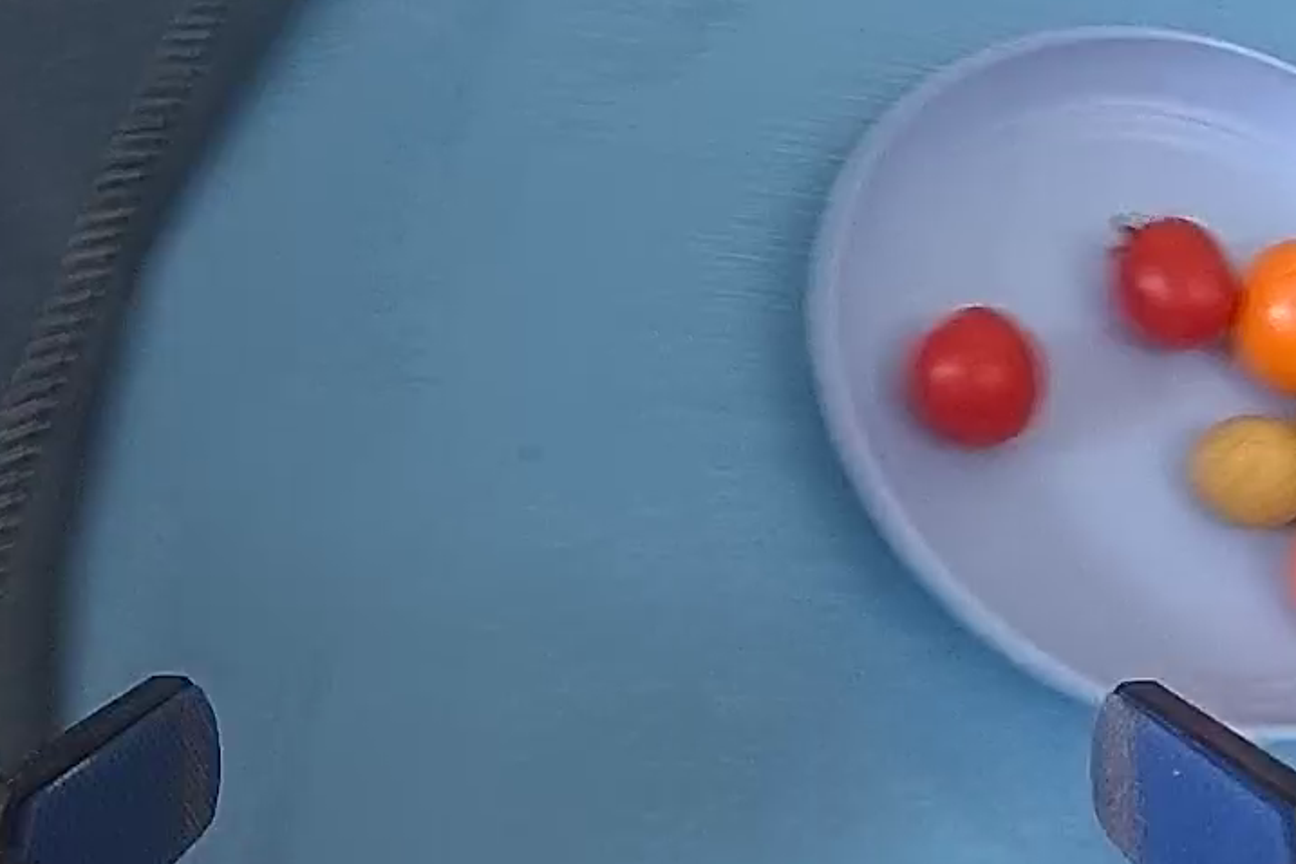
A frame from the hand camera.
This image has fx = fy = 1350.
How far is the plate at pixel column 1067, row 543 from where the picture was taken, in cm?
Approximately 29.1 cm.
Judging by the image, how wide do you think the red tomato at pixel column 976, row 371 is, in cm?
Approximately 3.1 cm.
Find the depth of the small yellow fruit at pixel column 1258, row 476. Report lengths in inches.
Approximately 11.1 in.
